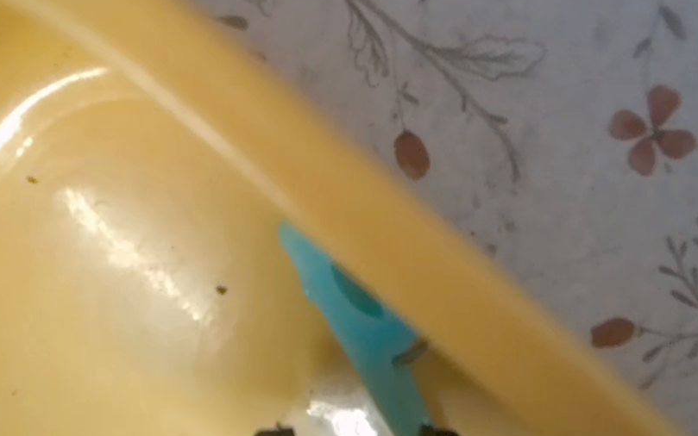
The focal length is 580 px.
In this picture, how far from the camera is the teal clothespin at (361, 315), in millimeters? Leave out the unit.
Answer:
96
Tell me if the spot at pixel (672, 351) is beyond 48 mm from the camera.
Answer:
Yes.
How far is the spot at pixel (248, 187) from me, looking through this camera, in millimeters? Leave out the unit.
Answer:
102
